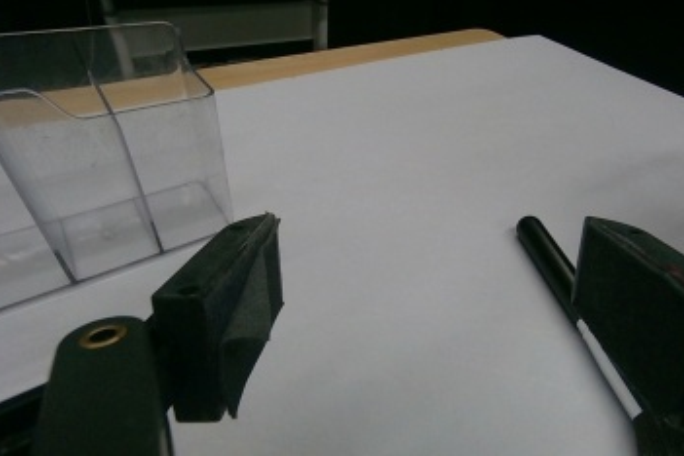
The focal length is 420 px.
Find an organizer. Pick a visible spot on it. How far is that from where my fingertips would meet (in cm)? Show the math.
Where the fingertips would meet: at (424, 246), depth ≈ 11.2 cm
Organizer: at (100, 182), depth ≈ 18.5 cm
Forward = object depth - fingertip depth = 18.5 - 11.2 = 7.3 cm
Right of the fingertips ≈ -13.6 cm
Down from the fingertips ≈ -2.4 cm
Distance = √(forward² + right² + down²) = √(7.3² + (-13.6)² + (-2.4)²) = 15.6 cm
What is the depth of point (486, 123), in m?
0.39
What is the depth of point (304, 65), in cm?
48.7
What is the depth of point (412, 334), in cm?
21.0
